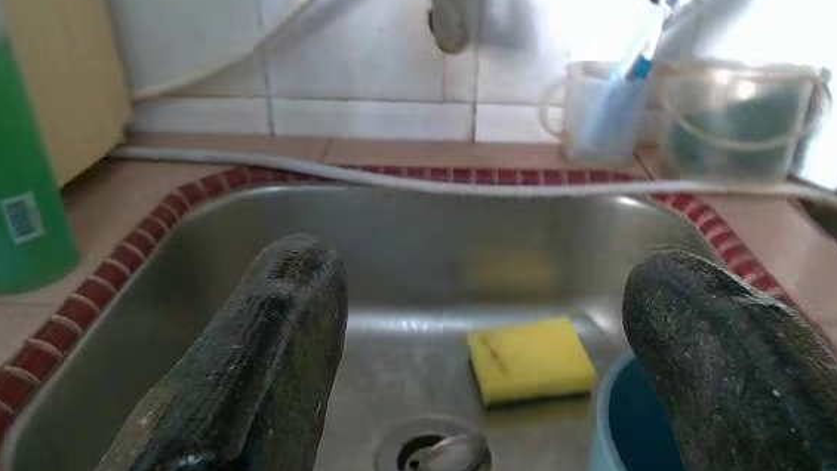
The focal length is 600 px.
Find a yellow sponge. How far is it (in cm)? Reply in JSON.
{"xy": [531, 362], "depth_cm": 49.4}
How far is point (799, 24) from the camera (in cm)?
49.7
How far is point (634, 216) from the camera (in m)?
0.49
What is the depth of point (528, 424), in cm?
47.1
